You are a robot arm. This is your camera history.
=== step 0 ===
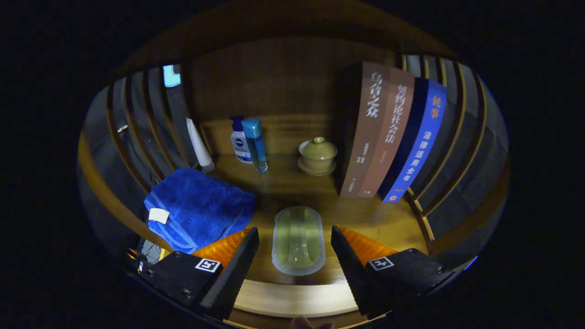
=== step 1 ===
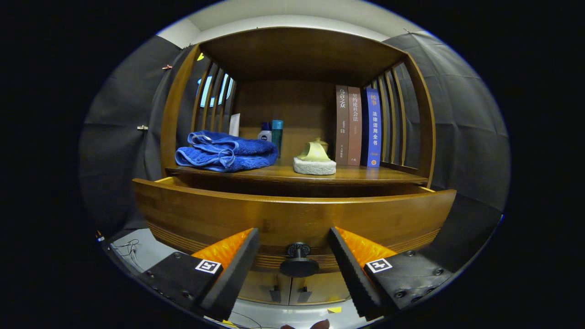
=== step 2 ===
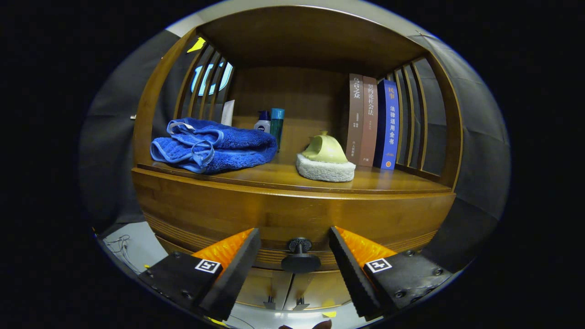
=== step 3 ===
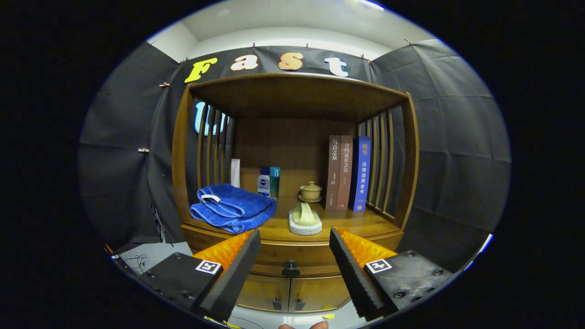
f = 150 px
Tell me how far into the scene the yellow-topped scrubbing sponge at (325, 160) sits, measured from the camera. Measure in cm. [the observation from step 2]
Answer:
17.0
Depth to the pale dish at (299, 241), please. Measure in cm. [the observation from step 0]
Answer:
15.6
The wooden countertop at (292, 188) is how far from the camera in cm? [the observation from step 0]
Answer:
29.6
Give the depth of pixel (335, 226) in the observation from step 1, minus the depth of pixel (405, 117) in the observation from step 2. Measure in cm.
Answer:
-15.5
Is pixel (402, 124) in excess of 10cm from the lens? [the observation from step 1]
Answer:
Yes
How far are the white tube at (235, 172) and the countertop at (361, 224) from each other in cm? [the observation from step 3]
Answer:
44.0
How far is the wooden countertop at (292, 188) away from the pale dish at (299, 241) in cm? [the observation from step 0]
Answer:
15.1
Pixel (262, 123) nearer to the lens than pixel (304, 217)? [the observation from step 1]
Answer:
No
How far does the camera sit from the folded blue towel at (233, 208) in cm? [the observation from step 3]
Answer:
30.4
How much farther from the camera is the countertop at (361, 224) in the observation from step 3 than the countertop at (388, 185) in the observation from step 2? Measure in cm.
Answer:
16.6
